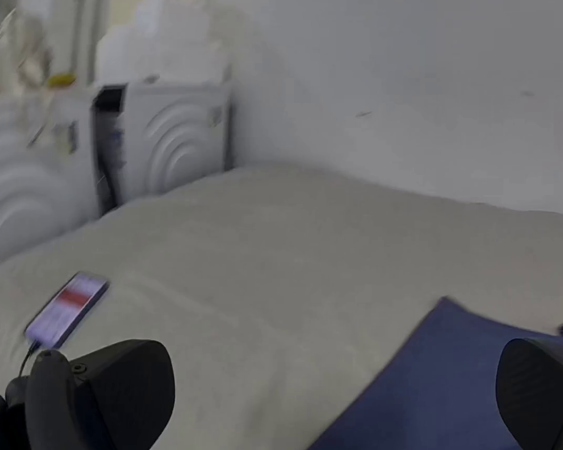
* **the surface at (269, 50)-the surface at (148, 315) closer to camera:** the surface at (148, 315)
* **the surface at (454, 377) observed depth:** 32 cm
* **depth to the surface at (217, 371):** 35 cm
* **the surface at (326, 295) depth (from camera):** 50 cm
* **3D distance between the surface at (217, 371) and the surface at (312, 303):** 19 cm
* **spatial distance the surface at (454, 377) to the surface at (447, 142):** 96 cm
